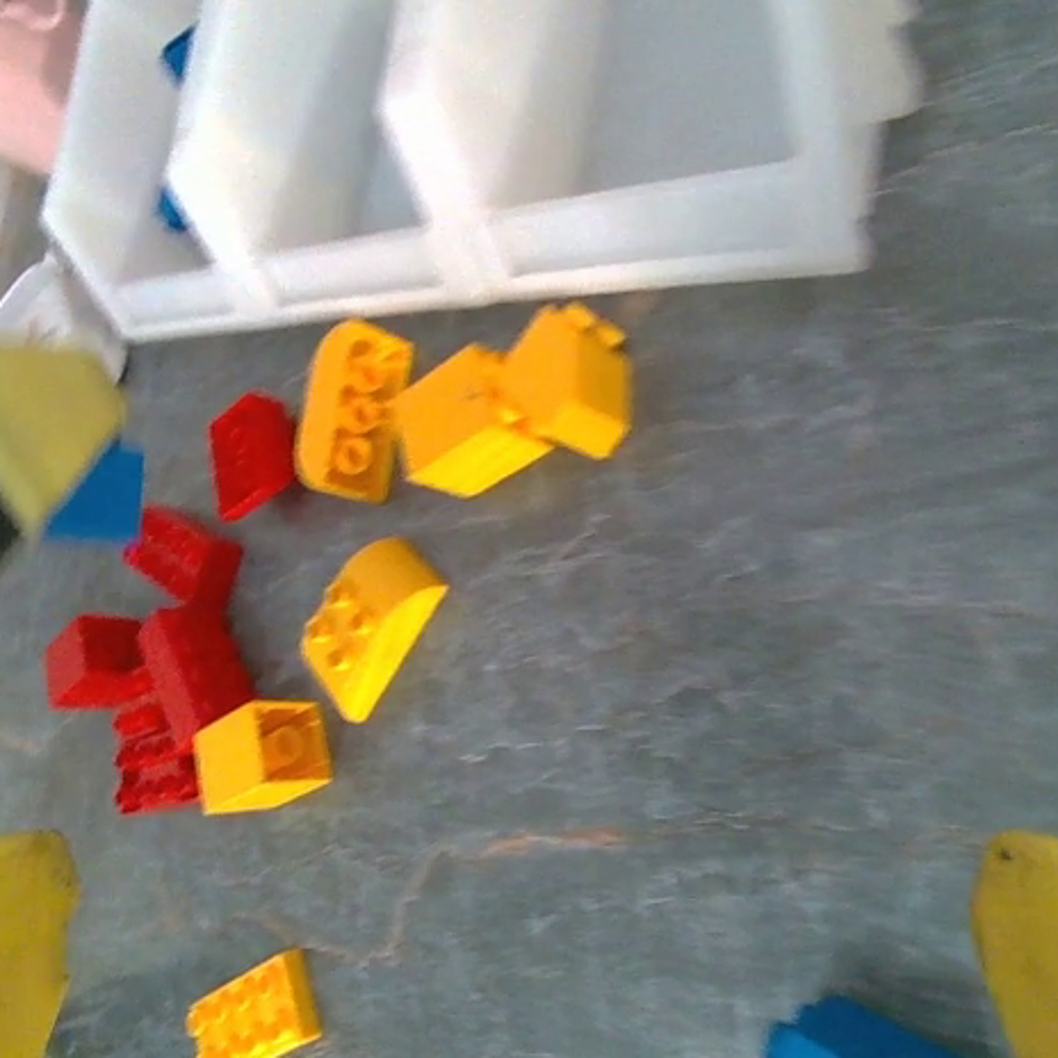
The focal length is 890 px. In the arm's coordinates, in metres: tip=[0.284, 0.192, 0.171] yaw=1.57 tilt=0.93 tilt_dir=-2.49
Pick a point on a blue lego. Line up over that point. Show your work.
Blue lego: pixel (840, 1047)
Going straight down, the gripper lands at: (938, 807)
Offset right in the image: about -0.018 m
Offset up in the image: about -0.050 m
Image right, in the arm's axes = (cos(yaw), sin(yaw)) = (cos(1.57), sin(1.57)) = (0.001, 1.000)
Image up, in the arm's axes = (-sin(yaw), cos(yaw)) = (-1.000, 0.001)
Move = offset right * image right + offset up * image up = -0.018 * (0.001, 1.000) + (-0.050) * (-1.000, 0.001) = (0.050, -0.018) m
Goal = tip + move = (0.284, 0.192) + (0.050, -0.018) = (0.334, 0.174) m
Distance to move = sqrt(0.050^2 + (-0.018)^2) = 0.053 m
Already lined up (within 0.02 m)? 0.053 >= 0.02, so no
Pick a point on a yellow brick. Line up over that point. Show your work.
Yellow brick: pixel (384, 593)
Going straight down, the gripper lands at: (938, 807)
Offset right in the image: about -0.172 m
Offset up in the image: about 0.068 m
Image right, in the arm's axes = (cos(yaw), sin(yaw)) = (cos(1.57), sin(1.57)) = (0.001, 1.000)
Image up, in the arm's axes = (-sin(yaw), cos(yaw)) = (-1.000, 0.001)
Move = offset right * image right + offset up * image up = -0.172 * (0.001, 1.000) + 0.068 * (-1.000, 0.001) = (-0.068, -0.172) m
Goal = tip + move = (0.284, 0.192) + (-0.068, -0.172) = (0.216, 0.020) m
Distance to move = sqrt((-0.068)^2 + (-0.172)^2) = 0.185 m
Already lined up (within 0.02 m)? 0.185 >= 0.02, so no
